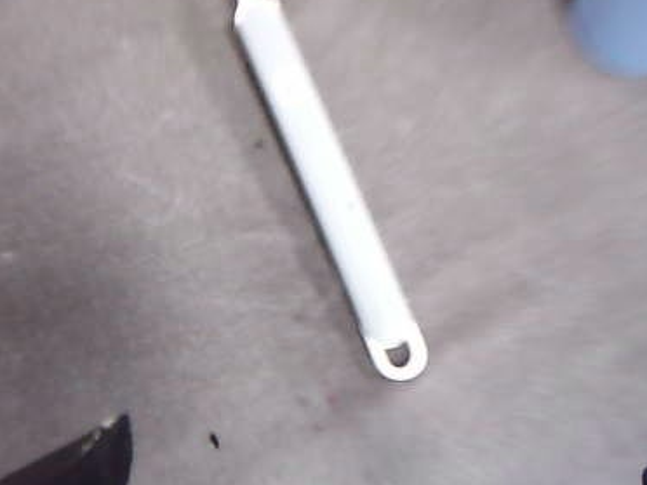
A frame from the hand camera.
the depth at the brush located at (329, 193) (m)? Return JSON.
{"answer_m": 0.306}
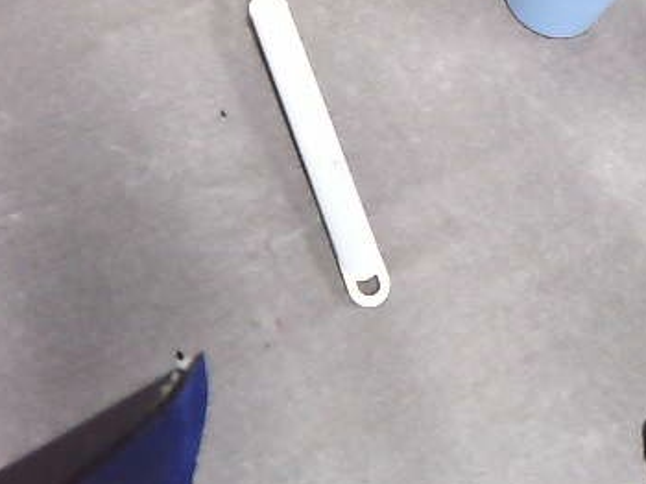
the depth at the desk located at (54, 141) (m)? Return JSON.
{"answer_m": 0.402}
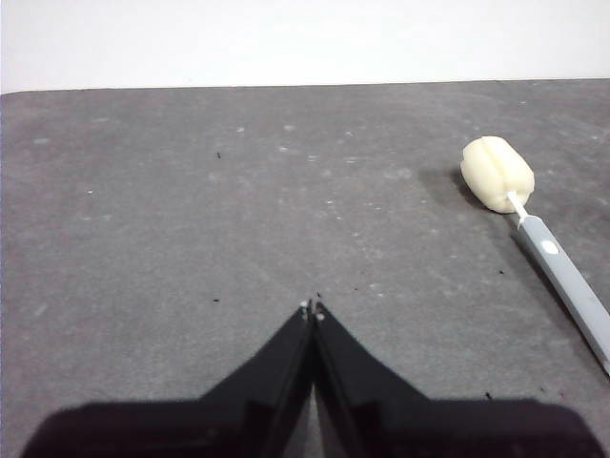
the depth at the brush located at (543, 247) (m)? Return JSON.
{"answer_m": 0.336}
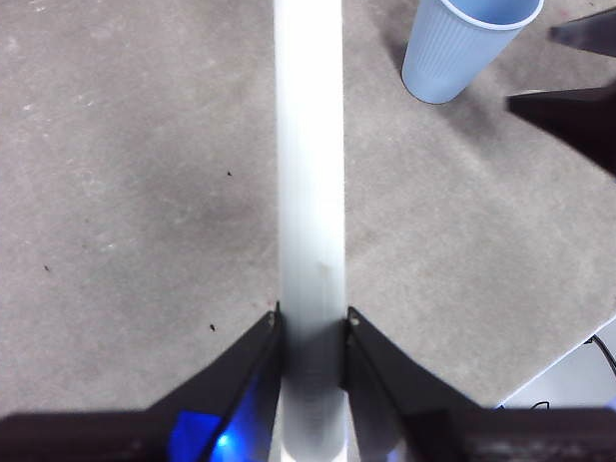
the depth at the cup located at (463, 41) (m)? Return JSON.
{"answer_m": 0.316}
